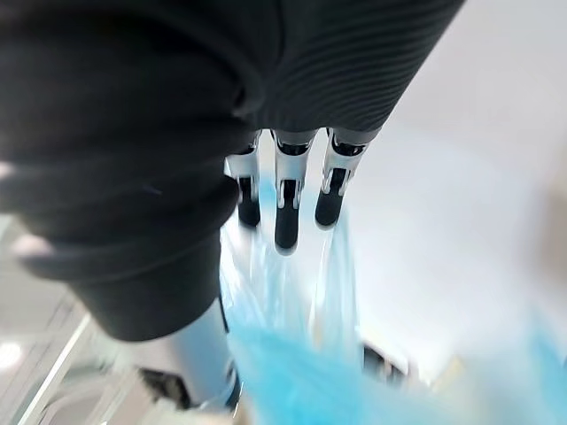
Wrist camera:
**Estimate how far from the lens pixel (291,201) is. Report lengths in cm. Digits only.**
14.9

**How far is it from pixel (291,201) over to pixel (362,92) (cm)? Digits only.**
8.5

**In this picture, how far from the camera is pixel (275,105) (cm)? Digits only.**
6.9

